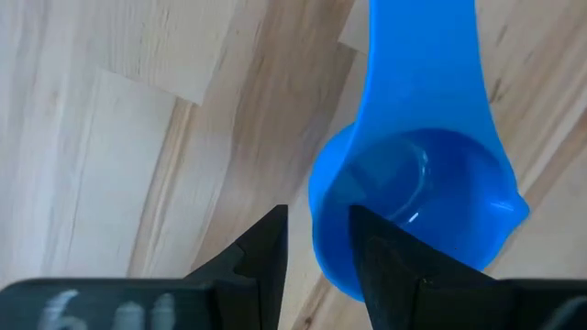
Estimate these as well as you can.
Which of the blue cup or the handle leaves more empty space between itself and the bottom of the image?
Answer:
The handle
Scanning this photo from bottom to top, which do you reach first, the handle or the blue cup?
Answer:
The blue cup
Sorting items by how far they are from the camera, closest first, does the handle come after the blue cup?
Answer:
No
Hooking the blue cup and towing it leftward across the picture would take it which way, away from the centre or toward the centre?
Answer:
Toward the centre
